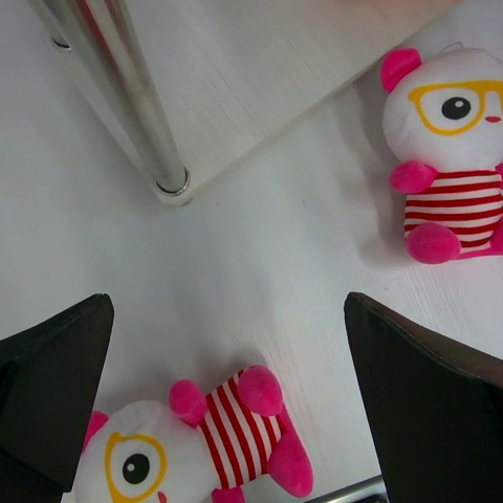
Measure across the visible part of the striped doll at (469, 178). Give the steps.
True span ≈ 17.8 cm
Edge pixels: (454, 51), (479, 254)
Span in pixels = √((479 - 454)² + (254 - 51)²) = 205 px
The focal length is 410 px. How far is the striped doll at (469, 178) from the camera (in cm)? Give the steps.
Distance from the camera = focal length × true span / span in pixels = 410 × 17.8 / 205 = 35.6 cm
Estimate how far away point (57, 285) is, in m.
0.404
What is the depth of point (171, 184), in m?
0.326
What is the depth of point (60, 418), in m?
0.106
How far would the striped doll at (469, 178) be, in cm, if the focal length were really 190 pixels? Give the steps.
Distance from the camera = focal length × true span / span in pixels = 190 × 17.8 / 205 = 16.5 cm
